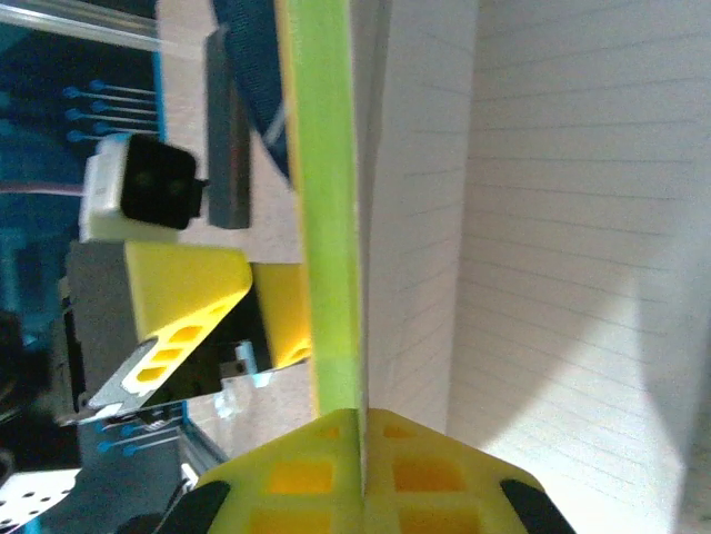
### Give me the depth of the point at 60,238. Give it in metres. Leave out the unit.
0.723

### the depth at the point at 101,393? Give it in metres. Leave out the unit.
0.142

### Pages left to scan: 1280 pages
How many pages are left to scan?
There are 1280 pages left to scan.

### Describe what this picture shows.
Yellow gripper fingers are at the edge of a lime-green cover beside lined white pages, with yellow and black equipment on the left.

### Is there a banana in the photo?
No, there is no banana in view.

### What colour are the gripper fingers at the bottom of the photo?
Yellow

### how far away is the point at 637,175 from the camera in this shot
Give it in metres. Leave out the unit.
0.149

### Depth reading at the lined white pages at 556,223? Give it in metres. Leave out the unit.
0.172

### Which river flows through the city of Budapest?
The Danube

